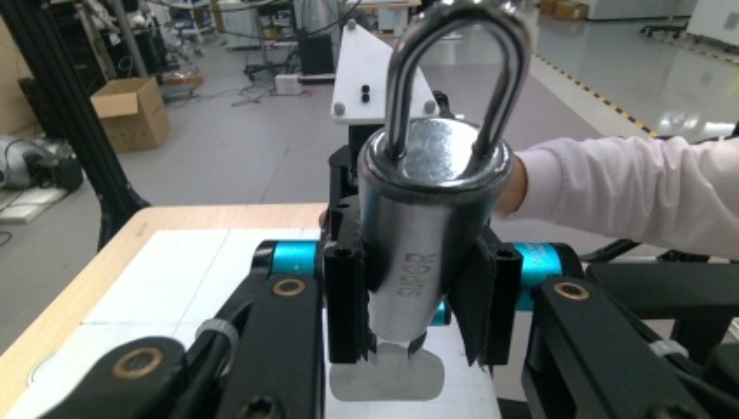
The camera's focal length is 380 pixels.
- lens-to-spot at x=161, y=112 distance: 2.49 m.
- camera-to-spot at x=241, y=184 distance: 1.98 m.
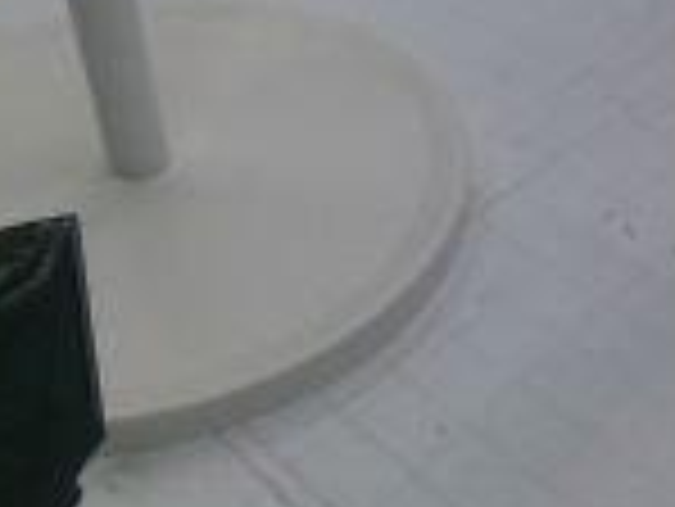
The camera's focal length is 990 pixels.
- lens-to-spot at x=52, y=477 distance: 0.09 m.
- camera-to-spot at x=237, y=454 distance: 0.25 m.
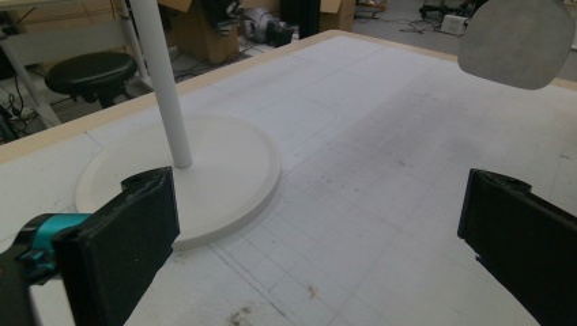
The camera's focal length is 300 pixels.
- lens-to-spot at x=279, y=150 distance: 0.36 m.
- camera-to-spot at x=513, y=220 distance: 0.07 m.
